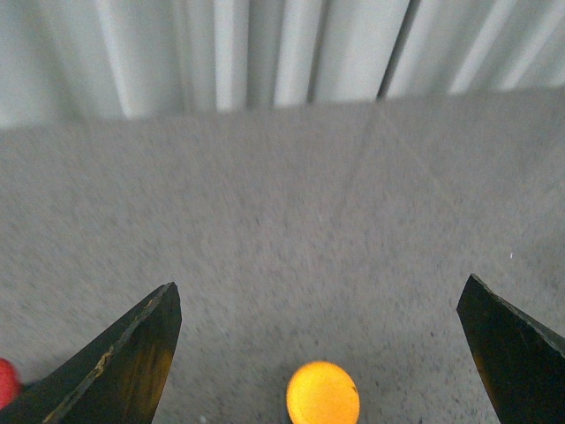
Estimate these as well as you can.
Query: Distance and direction, both horizontal and vertical, from the gripper's aim to the yellow button @ (322,397) in cm?
Result: right: 1.1 cm, down: 9.5 cm
Query: how far forward must the claw go to be level with the yellow button @ (322,397)
In cm, please.
Result: 2.8 cm
